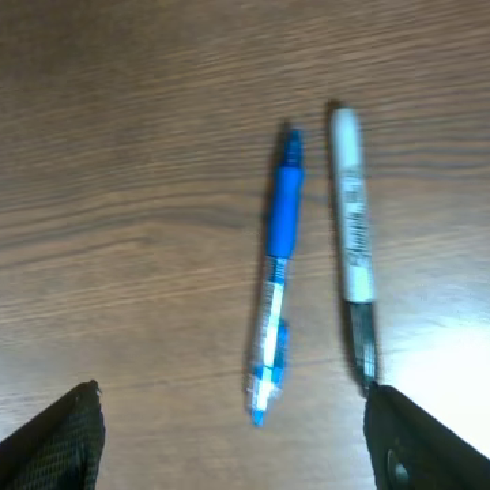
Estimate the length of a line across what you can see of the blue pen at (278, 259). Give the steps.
Physical span ≈ 14.8 cm
Endpoints: (262, 424), (291, 129)
Apparent span = √((291 - 262)² + (424 - 129)²) = 296 px
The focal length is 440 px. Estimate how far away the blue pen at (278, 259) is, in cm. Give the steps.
Distance from the camera = focal length × physical span / apparent span = 440 × 14.8 / 296 = 22.0 cm
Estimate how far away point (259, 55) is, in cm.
19.9
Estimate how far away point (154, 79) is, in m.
0.204
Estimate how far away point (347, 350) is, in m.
0.221
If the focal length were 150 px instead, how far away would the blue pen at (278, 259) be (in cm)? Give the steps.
Distance from the camera = focal length × physical span / apparent span = 150 × 14.8 / 296 = 7.5 cm
